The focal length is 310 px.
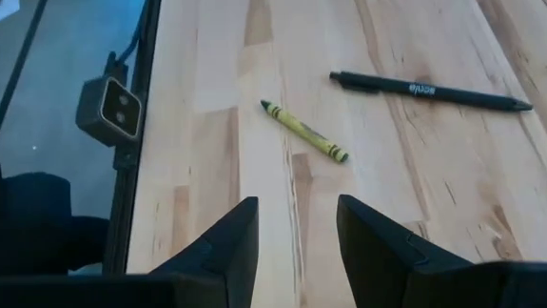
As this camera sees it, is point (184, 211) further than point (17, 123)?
No

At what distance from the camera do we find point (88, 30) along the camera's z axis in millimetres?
1684

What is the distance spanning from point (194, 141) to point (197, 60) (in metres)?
0.094

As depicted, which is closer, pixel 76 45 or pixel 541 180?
pixel 541 180

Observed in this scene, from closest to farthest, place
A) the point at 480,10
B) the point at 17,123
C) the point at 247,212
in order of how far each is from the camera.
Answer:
1. the point at 247,212
2. the point at 480,10
3. the point at 17,123

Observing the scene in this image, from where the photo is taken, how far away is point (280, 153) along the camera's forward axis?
0.249 m

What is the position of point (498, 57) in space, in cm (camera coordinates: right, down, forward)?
(17.7, -7.5, 24.4)

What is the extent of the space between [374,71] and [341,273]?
166 mm

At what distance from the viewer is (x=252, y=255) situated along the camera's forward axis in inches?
3.39

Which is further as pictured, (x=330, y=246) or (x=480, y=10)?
(x=480, y=10)

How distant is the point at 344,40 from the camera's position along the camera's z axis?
283mm

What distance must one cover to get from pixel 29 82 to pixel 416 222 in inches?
79.76

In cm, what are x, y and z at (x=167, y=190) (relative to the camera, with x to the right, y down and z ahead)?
(-8.9, 3.0, 25.6)

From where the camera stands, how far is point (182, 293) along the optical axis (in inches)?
1.54

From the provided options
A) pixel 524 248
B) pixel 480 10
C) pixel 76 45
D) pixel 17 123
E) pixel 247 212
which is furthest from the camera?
pixel 76 45

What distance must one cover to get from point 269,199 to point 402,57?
164 millimetres

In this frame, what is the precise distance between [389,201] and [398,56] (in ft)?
0.420

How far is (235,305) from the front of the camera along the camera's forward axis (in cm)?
6.8

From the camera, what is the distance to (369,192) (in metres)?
0.221

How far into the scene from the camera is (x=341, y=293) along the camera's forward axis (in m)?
0.197

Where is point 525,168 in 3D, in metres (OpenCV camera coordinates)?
(0.167, 0.010, 0.206)

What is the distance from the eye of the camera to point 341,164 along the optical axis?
234 mm

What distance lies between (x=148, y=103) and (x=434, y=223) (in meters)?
0.268
